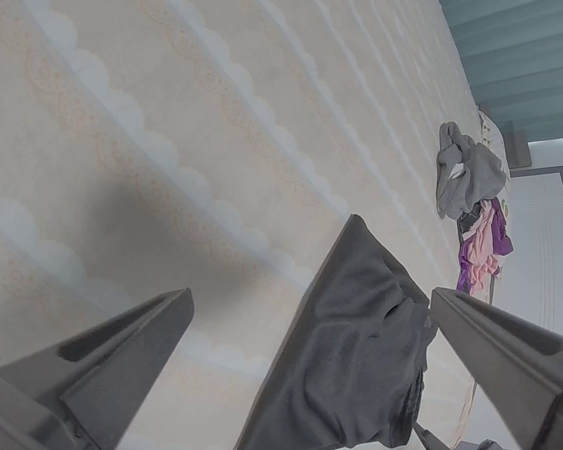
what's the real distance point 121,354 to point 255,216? 13.0 centimetres.
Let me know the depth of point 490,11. 79.1 centimetres.
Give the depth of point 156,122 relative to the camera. 13.4 centimetres.
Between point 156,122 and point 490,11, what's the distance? 165.1 centimetres.
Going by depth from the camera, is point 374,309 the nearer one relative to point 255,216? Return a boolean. False
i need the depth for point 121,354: 6.3 centimetres.
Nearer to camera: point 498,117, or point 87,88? Point 87,88.
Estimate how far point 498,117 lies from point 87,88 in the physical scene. 198.8 centimetres.
